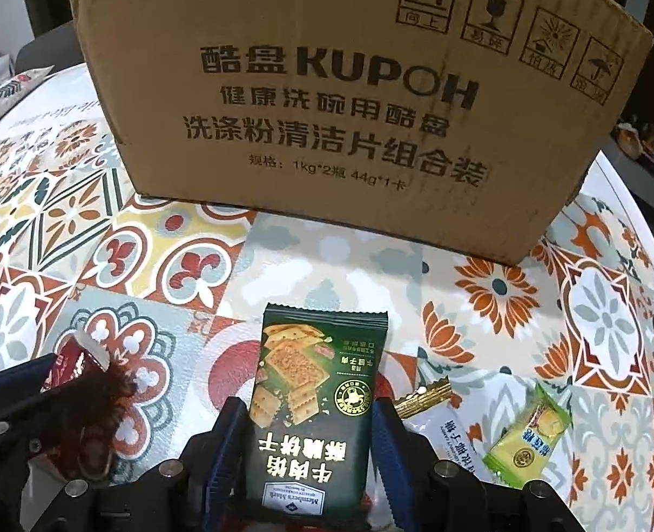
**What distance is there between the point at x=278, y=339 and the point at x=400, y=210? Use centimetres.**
Approx. 8.5 centimeters.

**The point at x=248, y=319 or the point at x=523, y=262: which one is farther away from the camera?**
The point at x=523, y=262.

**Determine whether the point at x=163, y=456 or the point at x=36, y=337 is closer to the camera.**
The point at x=163, y=456.

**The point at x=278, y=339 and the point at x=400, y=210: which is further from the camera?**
The point at x=400, y=210.

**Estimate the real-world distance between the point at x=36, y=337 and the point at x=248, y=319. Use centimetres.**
Approx. 12.4 centimeters.

